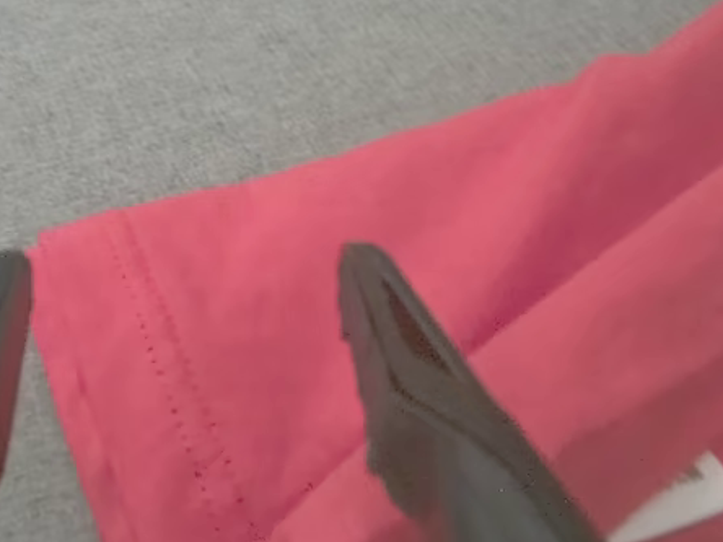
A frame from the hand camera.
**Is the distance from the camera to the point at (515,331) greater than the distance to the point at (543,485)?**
yes

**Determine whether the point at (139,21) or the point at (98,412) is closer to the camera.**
the point at (98,412)

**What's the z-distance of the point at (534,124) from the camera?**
173 mm

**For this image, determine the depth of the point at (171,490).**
124 mm

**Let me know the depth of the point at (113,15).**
210 mm

